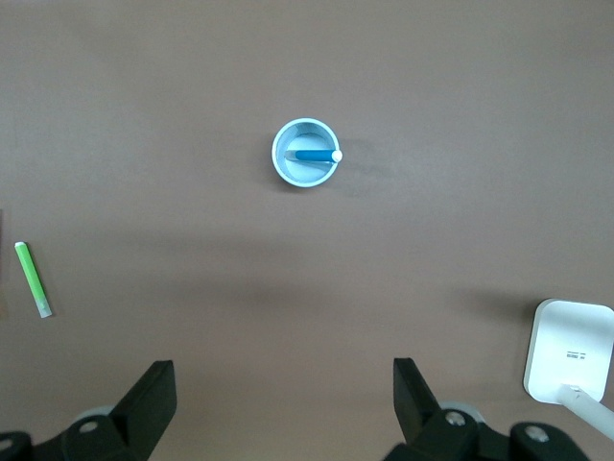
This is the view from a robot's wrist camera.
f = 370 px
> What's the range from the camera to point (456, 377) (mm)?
608 mm.
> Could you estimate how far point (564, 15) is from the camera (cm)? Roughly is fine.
55 cm.
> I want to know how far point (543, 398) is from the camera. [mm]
589 mm.
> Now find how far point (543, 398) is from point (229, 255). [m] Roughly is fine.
0.55 m.
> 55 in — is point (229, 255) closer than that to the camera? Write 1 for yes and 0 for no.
1
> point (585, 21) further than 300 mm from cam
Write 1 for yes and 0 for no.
1
